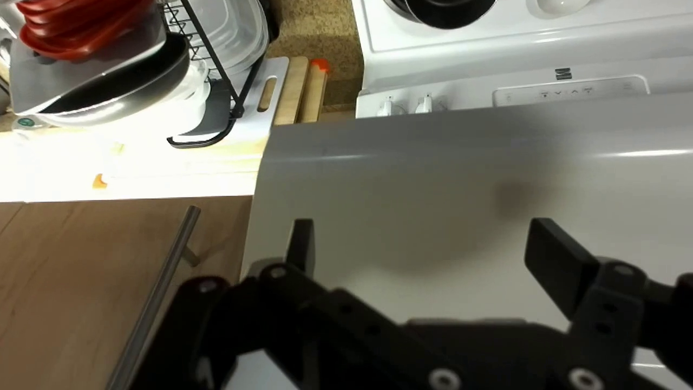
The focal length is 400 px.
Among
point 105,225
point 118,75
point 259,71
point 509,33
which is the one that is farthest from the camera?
point 259,71

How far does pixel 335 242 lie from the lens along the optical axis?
251 millimetres

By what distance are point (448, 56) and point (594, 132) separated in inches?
27.32

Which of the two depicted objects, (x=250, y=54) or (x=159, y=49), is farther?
(x=250, y=54)

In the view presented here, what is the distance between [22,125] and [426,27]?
1.098m

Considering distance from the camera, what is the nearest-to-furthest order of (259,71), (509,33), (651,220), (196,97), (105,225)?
(651,220) → (105,225) → (196,97) → (509,33) → (259,71)

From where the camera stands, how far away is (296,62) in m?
0.844

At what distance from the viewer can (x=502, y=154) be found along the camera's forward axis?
20.5cm

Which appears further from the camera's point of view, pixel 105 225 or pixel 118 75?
pixel 118 75

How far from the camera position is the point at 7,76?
3.826 feet

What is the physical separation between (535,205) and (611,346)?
0.143 meters

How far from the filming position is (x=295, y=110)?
29.84 inches

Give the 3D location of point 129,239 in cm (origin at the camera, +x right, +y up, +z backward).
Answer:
(-22.5, -4.4, -40.7)

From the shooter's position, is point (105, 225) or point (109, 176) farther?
point (109, 176)

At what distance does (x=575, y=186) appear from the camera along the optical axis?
203 mm

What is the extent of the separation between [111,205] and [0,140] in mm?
937

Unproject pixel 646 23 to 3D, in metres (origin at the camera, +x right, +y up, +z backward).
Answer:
(0.556, 0.324, -0.745)

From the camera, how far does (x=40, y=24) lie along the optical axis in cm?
48.0

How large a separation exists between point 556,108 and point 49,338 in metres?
0.432

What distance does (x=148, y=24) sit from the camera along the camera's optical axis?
522mm

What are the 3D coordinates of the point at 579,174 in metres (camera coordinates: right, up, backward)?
(0.117, 0.011, -0.201)

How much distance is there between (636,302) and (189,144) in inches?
29.92

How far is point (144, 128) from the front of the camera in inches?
23.57
